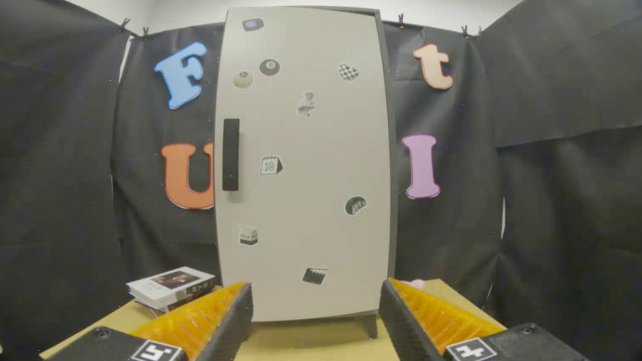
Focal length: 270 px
**Question:** Grasp planning: width of the shoe cabinet at x=304, y=162, in cm?
**Answer:** Side to side, the width of the shoe cabinet at x=304, y=162 is about 34.6 cm.

**Question:** What distance is the shoe cabinet at x=304, y=162 from the camera at, in cm?
**Answer:** In camera coordinates, the shoe cabinet at x=304, y=162 has a depth of 50.9 cm.

**Question:** Along the viewing direction, how far away is the dark handle at x=230, y=154, in cm?
**Answer:** Relative to the camera, the dark handle at x=230, y=154 sits at a depth of 48.6 cm.

